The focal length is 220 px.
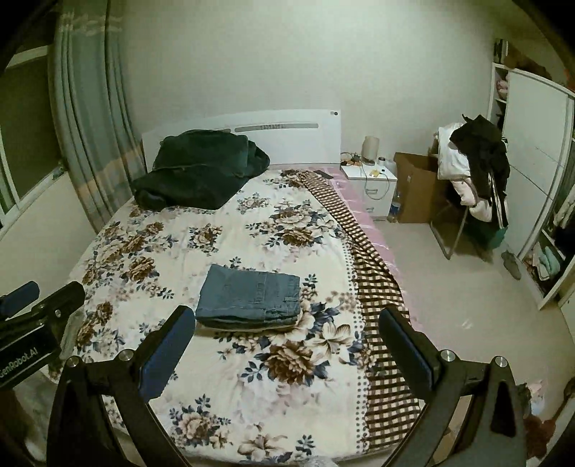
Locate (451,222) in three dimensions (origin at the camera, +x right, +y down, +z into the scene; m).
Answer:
(1.672, -0.222, 1.782)

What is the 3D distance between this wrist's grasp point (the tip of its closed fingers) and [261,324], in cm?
54.4

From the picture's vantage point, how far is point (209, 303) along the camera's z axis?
621 mm

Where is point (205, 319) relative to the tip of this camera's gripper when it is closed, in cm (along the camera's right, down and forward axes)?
(-24.0, 18.8, 47.1)

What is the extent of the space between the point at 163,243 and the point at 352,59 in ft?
6.082

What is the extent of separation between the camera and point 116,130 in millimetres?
1231

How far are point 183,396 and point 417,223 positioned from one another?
2164 millimetres

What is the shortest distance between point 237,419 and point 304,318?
39.5 centimetres

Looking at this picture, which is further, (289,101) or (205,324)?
(289,101)

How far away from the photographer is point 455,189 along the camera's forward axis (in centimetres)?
123.1

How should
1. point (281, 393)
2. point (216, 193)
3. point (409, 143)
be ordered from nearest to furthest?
point (281, 393) < point (216, 193) < point (409, 143)

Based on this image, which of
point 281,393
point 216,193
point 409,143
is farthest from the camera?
point 409,143

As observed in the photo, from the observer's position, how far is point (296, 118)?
1544 millimetres

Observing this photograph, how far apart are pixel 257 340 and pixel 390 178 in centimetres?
156.4

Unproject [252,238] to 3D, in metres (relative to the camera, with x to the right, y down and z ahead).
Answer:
(-0.156, -0.027, 1.027)

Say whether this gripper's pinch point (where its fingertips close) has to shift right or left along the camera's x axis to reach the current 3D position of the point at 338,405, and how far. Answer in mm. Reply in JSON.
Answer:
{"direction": "right", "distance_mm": 144}

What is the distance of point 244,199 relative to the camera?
4.272ft

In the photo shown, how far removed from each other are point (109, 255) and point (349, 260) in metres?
1.228

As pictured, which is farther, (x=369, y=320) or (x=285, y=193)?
(x=285, y=193)

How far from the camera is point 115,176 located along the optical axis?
1.356 meters

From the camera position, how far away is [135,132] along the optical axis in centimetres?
146.2

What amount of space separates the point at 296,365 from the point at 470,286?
1582mm

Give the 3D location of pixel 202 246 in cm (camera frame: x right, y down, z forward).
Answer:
(-39.4, 1.2, 98.7)

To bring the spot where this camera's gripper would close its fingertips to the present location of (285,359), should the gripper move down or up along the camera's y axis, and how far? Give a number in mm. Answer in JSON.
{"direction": "down", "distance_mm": 305}

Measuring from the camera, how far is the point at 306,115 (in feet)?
5.024

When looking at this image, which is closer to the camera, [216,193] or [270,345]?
[270,345]

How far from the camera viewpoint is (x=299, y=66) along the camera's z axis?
4.224 ft
